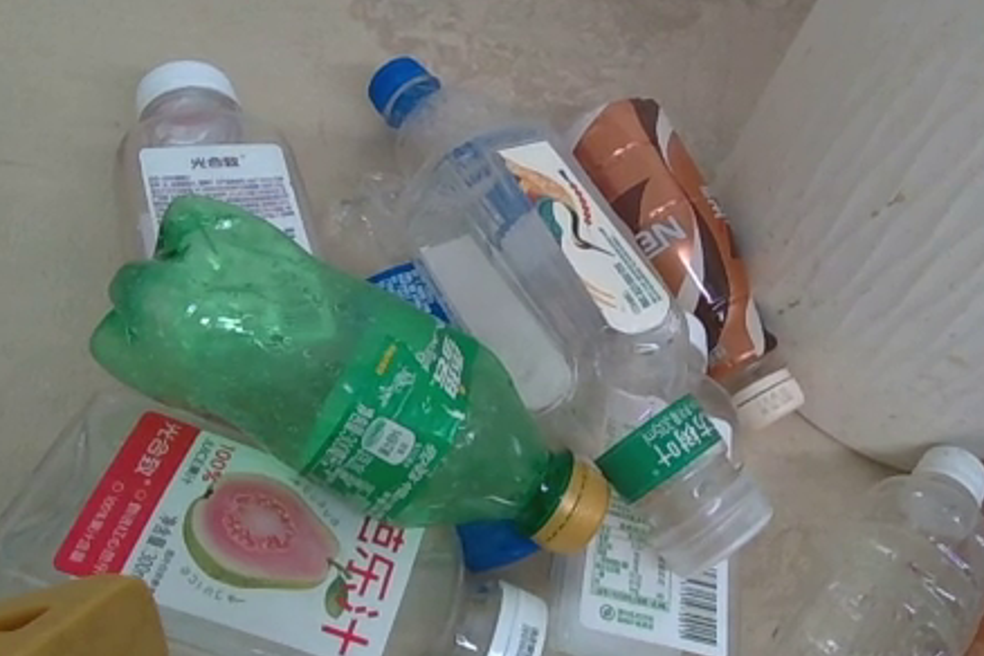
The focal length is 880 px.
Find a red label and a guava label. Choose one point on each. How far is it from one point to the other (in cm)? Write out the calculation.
Red label: pixel (113, 517), depth ≈ 24.3 cm
Guava label: pixel (239, 544), depth ≈ 25.0 cm
Offset in the image plane ≈ 3.4 cm
Depth offset = 25.0 − 24.3 = 0.7 cm
Straight-line distance = √(offset in the image plane² + depth offset²) = √(3.4² + 0.7²) = 3.5 cm
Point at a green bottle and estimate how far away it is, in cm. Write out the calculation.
Location: (234, 326)
Opposite edges: (126, 265), (600, 520)
Size in pixels = √((600 − 126)² + (520 − 265)²) = 538 px
True size ≈ 15.9 cm
Distance from the camera = focal length × true size ÷ size in pixels = 880 × 15.9 ÷ 538 = 26.0 cm
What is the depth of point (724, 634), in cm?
29.3
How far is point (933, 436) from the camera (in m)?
0.39
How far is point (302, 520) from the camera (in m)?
0.26
